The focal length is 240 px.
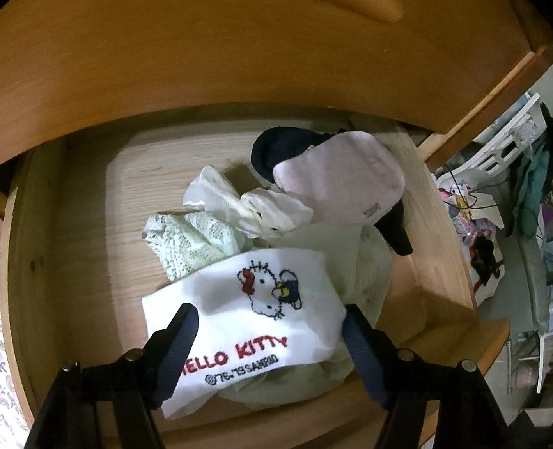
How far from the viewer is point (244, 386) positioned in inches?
5.20

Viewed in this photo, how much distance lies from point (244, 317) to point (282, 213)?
6.5 centimetres

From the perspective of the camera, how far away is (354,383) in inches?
5.56

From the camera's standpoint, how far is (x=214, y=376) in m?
0.124

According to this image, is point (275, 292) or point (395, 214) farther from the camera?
point (395, 214)

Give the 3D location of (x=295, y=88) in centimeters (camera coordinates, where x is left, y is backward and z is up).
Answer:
(-1.0, -10.9, 7.0)

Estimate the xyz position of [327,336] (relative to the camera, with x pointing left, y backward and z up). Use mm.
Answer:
(-25, -105, -54)

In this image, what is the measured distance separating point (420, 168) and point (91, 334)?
0.323 m

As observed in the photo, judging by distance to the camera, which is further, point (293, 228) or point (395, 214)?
point (395, 214)

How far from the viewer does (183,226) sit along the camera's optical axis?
150mm

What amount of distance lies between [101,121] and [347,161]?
0.175 metres

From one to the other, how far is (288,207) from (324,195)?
1.43 inches

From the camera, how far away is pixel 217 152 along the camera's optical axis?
0.694 feet

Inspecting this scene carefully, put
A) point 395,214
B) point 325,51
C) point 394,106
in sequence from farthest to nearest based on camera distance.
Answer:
1. point 395,214
2. point 394,106
3. point 325,51

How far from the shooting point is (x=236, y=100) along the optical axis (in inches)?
4.18

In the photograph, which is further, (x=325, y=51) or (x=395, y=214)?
(x=395, y=214)

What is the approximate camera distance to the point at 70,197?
6.01 inches

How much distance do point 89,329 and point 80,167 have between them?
0.148 metres

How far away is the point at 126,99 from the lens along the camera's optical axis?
0.261ft

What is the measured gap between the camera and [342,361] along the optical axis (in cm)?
14.4

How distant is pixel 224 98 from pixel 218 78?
0.013 meters

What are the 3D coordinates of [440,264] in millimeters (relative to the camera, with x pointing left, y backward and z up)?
(-162, -193, -35)

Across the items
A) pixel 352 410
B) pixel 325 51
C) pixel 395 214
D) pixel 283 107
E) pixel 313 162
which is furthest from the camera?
pixel 283 107
